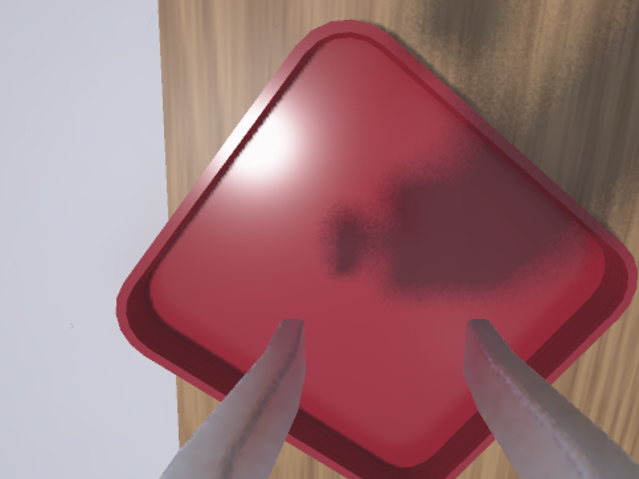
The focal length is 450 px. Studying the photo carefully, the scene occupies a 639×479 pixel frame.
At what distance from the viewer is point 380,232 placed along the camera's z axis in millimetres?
219

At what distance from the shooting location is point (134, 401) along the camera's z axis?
0.261 m

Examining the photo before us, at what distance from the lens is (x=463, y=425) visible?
0.825 feet

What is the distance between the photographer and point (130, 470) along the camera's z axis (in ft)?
0.905

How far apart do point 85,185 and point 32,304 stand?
0.231 ft

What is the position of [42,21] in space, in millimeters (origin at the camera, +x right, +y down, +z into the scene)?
(-116, -93, 203)

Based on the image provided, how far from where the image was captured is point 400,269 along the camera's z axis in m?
0.225

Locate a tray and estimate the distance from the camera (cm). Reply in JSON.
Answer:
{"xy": [373, 261], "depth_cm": 22.4}

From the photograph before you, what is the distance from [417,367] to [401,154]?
11.5 centimetres

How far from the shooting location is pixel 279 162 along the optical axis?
211 millimetres

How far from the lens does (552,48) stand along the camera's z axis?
191 mm

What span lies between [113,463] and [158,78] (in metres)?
0.214

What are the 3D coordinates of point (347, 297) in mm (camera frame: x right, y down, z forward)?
(16, 29, 231)

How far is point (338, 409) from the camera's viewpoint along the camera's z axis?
9.92 inches

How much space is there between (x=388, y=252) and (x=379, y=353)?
0.057 meters
